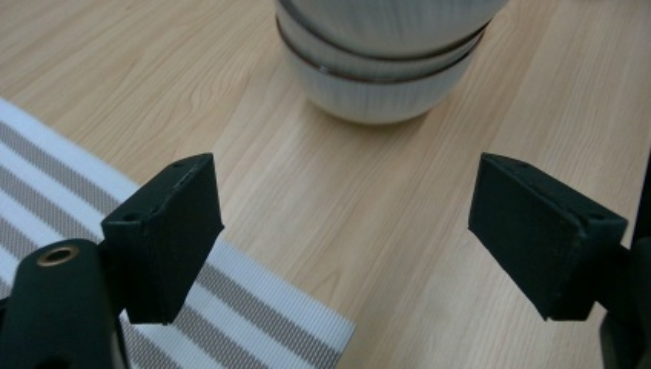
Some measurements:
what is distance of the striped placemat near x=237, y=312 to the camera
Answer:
~17.0 cm
